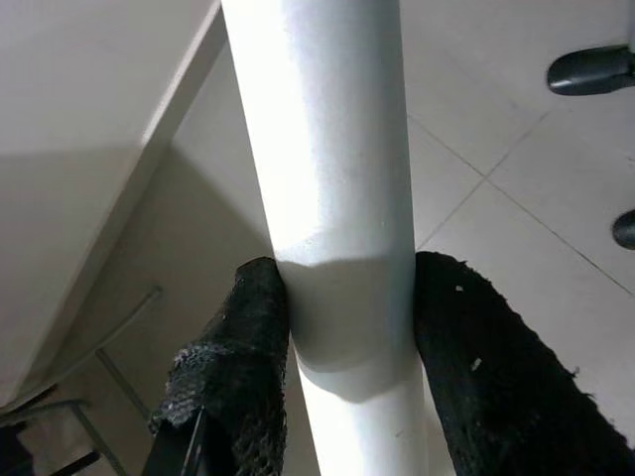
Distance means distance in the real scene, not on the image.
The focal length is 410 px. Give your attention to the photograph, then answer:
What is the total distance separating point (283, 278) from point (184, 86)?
2.890 feet

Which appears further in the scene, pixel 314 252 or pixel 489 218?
pixel 489 218

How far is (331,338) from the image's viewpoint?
88 millimetres

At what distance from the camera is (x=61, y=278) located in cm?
94.9

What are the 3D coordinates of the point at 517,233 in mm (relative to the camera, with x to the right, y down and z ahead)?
(344, -14, 708)

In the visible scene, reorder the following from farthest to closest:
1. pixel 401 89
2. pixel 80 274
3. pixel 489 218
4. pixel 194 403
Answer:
pixel 80 274 → pixel 489 218 → pixel 401 89 → pixel 194 403

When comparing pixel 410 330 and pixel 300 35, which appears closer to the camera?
pixel 300 35

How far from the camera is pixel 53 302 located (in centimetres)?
98.2

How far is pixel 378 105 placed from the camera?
0.243 feet

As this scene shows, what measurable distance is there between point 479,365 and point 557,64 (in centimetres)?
75.8

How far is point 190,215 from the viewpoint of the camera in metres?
0.938

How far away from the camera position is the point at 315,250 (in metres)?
0.081

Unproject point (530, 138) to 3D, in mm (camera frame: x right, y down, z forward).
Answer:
(354, -175, 680)

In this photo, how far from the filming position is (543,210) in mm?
687

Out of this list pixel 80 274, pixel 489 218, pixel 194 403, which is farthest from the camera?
pixel 80 274

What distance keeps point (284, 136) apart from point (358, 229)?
0.023m

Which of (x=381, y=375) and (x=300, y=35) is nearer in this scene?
(x=300, y=35)

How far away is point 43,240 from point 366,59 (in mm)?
977

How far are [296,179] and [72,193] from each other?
0.911 m

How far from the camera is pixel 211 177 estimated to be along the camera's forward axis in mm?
903

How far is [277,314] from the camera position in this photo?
0.079 metres

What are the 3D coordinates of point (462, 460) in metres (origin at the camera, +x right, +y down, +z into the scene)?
(0.022, 0.034, 0.063)
